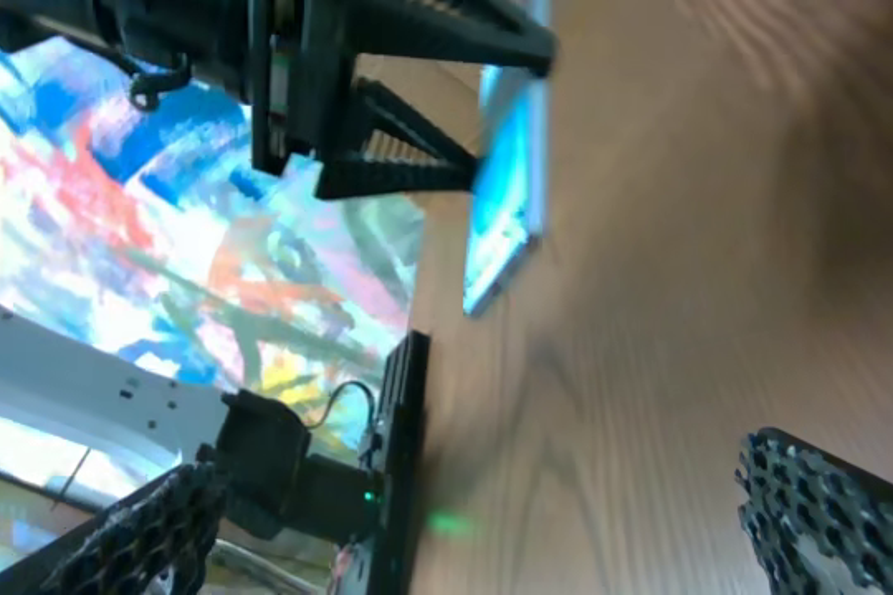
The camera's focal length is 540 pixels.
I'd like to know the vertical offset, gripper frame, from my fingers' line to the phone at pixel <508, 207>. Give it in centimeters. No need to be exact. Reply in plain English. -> Aligning the fingers with the phone at pixel <508, 207>, as seen in the wrist camera, takes a vertical move of 2 centimetres up.
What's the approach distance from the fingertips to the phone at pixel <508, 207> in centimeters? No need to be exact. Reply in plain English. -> The forward distance from the fingertips along the approach axis to the phone at pixel <508, 207> is 11 centimetres.
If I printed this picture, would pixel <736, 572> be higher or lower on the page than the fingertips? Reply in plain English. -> In the picture, pixel <736, 572> appears lower than the fingertips.
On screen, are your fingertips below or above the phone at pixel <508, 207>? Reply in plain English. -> In the photo, the fingertips are below the phone at pixel <508, 207>.
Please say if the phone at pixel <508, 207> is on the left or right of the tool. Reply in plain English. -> To reach the phone at pixel <508, 207>, the hand has to go right.
